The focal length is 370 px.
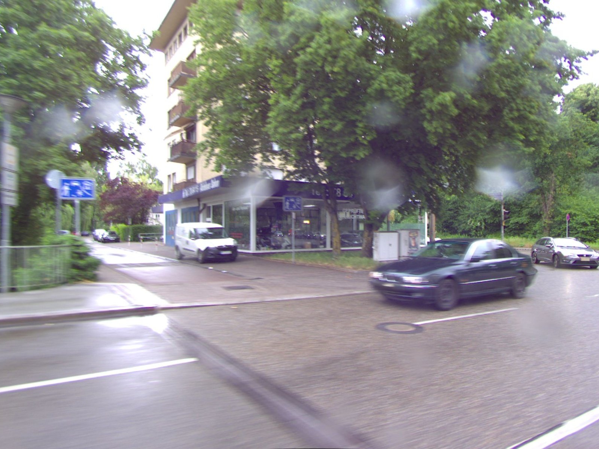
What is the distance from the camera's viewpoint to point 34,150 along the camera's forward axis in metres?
16.5

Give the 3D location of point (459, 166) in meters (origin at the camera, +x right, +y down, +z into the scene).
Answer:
(8.33, -2.89, 18.76)

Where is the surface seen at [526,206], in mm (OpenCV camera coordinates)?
(25461, -1937, 40072)

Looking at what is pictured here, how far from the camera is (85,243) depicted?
1078 centimetres

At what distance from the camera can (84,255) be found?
1056cm

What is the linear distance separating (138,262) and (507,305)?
547 inches

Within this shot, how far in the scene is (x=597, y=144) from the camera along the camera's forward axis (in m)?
46.2

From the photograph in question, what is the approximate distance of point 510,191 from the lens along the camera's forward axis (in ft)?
141

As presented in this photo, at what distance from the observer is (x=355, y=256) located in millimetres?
14535

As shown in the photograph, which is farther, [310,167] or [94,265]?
[310,167]

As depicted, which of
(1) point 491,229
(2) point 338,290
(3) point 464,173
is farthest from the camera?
(1) point 491,229

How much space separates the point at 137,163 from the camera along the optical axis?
3160 inches

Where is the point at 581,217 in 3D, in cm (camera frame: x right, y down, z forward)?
(2754, -69, 3470)

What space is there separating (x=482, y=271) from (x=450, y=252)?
6.16 ft

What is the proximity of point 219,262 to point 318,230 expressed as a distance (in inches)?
647

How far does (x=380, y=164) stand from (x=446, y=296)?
311 inches

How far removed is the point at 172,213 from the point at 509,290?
2785 centimetres

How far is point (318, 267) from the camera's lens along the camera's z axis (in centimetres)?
1370

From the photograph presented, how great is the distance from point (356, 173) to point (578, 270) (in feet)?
32.7

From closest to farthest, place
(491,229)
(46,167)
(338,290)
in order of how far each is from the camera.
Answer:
(338,290), (46,167), (491,229)

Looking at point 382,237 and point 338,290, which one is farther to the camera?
point 382,237

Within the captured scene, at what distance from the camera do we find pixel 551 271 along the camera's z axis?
1458cm

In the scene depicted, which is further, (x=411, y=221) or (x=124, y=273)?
(x=411, y=221)
